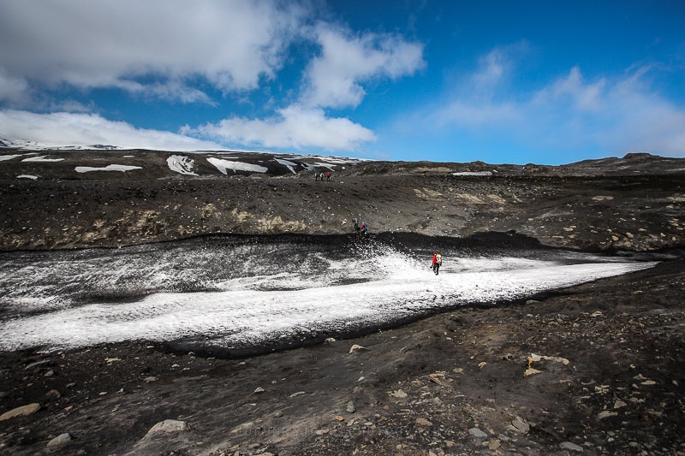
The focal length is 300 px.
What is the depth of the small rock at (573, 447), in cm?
506.6
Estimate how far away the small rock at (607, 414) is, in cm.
564.5
